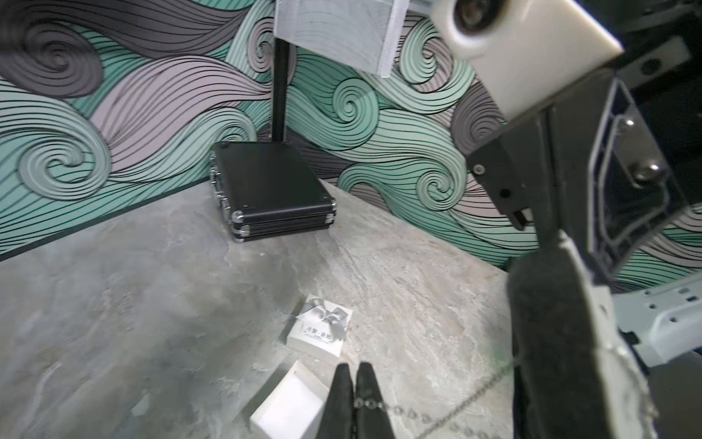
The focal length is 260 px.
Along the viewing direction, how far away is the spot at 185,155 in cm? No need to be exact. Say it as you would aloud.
fifty-nine centimetres

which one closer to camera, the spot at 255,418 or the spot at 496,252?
the spot at 255,418

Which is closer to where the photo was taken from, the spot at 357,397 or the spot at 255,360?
the spot at 357,397

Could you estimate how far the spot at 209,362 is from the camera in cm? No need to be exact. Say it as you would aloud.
thirty-two centimetres

